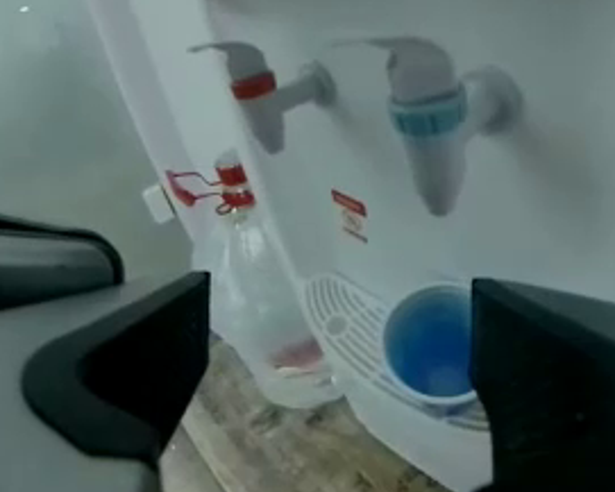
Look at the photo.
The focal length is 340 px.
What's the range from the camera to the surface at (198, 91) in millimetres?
approx. 504 mm
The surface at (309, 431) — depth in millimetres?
approx. 605 mm
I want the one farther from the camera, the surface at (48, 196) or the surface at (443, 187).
the surface at (48, 196)
